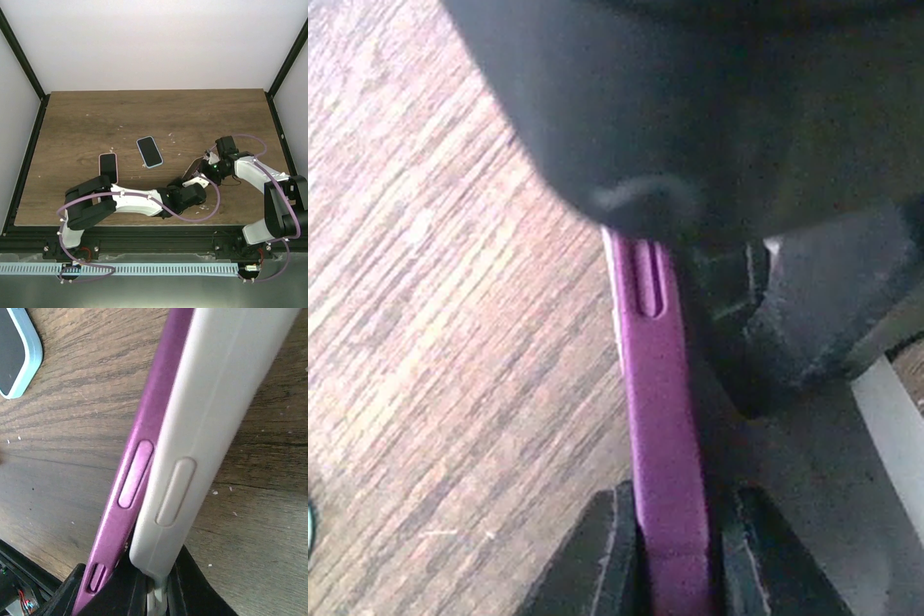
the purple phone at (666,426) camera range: 8.8 centimeters
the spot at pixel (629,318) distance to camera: 9.2 centimeters
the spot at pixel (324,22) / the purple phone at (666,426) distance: 28.4 centimeters
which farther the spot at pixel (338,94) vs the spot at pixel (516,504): The spot at pixel (338,94)
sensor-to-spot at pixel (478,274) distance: 21.8 centimeters
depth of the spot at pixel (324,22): 30.9 centimeters
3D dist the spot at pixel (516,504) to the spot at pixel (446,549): 2.3 centimeters
